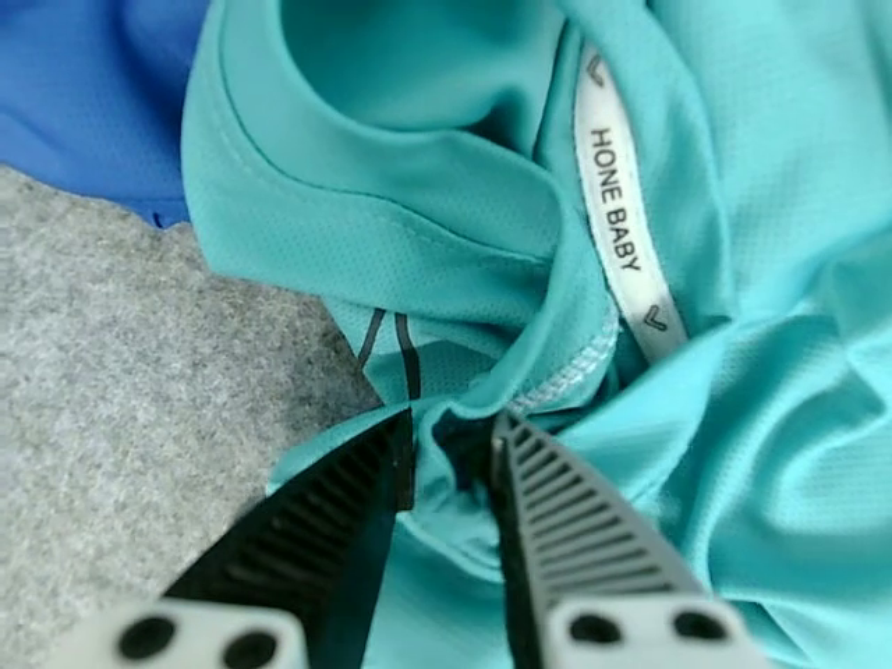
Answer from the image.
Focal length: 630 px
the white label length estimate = 6.0 centimeters.
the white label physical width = 1.0 centimeters.
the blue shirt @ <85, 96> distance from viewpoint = 12.1 centimeters.
